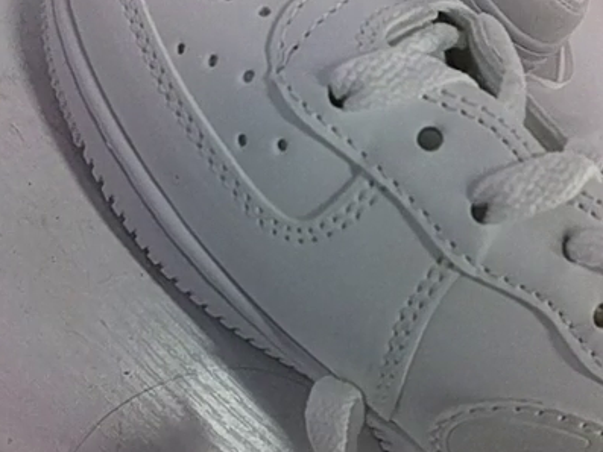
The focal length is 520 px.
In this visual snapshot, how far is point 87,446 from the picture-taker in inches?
4.27

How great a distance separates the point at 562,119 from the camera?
0.741ft

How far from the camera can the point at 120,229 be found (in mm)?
123

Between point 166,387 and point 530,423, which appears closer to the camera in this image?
point 530,423

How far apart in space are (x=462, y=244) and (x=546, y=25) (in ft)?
0.45

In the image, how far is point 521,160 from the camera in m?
0.08

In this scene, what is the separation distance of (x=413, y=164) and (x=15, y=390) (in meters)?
0.10

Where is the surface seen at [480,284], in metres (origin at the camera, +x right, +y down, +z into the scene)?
(0.028, 0.009, 0.077)

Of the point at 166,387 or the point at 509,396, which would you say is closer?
the point at 509,396

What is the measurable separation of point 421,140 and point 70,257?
0.09 m

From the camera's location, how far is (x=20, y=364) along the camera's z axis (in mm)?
105

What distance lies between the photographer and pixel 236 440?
126mm

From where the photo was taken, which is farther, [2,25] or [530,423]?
[2,25]

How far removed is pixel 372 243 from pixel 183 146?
40 millimetres

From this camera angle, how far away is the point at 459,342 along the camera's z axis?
0.264 ft

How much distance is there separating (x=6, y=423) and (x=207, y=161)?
0.251ft

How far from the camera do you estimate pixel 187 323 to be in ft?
0.41

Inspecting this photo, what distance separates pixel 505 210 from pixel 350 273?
1.13 inches

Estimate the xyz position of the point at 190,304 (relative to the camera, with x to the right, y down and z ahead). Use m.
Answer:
(-0.028, 0.019, 0.127)

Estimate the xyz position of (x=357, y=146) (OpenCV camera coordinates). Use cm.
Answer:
(0.9, -1.3, 8.3)

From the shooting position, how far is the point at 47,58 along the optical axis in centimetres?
10.9
